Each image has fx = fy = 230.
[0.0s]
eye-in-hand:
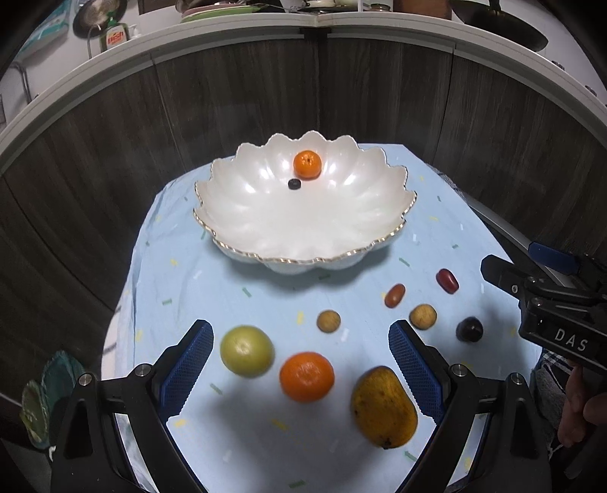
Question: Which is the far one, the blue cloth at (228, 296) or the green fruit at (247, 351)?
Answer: The blue cloth

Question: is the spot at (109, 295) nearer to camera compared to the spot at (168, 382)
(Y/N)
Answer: N

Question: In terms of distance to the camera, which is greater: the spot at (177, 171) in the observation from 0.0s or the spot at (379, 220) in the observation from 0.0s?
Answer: The spot at (177, 171) in the observation from 0.0s

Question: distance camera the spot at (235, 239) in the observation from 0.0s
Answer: 27.9 centimeters

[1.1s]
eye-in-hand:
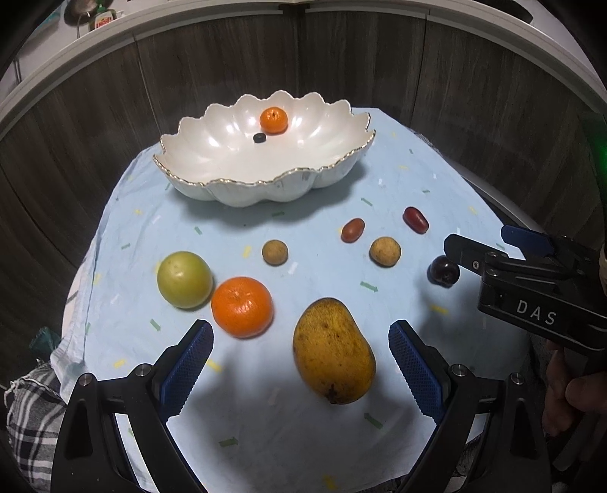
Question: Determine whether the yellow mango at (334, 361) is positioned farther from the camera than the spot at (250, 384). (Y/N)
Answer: N

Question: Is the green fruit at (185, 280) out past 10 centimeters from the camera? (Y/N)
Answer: Y

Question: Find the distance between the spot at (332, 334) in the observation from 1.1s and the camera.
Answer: 14.0 centimeters

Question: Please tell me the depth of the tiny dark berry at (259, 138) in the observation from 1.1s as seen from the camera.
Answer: 32.9 centimeters

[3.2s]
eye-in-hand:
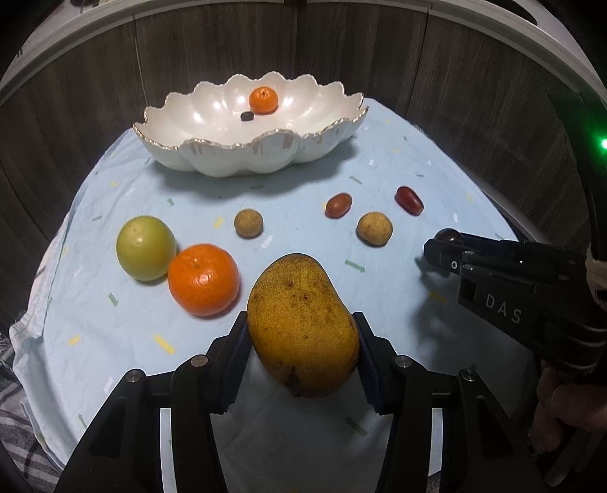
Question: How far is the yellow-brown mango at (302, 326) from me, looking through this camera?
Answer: 9.0 centimeters

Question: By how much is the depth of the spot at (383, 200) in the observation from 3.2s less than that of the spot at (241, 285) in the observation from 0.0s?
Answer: 4.7 centimeters

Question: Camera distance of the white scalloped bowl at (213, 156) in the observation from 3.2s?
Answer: 16.2 centimeters

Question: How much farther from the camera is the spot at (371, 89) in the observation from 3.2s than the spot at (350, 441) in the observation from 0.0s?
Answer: 28.5 centimeters

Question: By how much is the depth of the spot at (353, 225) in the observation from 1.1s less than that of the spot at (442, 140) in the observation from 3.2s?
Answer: 17.1 centimeters

